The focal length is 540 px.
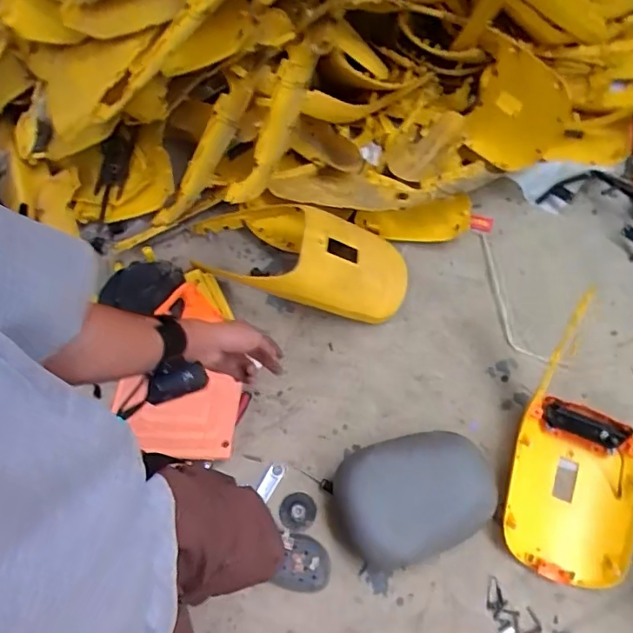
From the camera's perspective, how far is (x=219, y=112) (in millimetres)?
1353

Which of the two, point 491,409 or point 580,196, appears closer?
point 491,409

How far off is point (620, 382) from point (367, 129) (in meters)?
0.972

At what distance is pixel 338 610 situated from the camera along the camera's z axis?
1165 millimetres

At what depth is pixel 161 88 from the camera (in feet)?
4.288

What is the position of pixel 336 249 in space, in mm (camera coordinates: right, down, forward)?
(51, -168, 1338)

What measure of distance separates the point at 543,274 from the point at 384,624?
0.961 m

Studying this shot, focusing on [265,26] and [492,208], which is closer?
[265,26]

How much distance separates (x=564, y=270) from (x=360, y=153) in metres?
0.644

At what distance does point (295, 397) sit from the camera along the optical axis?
135.8 centimetres

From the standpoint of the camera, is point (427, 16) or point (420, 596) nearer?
point (420, 596)

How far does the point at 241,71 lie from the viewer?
132.7cm

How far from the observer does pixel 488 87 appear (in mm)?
1484

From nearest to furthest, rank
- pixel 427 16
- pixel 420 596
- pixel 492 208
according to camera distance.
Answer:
pixel 420 596 → pixel 427 16 → pixel 492 208

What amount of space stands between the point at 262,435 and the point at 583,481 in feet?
2.554

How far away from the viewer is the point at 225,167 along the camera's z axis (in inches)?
57.57

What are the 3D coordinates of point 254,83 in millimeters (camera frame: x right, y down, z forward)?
(-155, -581, 1339)

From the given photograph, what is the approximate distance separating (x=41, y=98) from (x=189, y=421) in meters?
0.954

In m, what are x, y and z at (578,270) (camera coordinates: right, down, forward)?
(0.716, -0.125, 1.464)

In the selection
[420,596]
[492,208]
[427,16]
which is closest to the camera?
[420,596]

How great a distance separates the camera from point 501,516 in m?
1.219

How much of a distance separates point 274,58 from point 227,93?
155 millimetres

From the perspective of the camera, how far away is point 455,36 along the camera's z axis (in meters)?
1.388
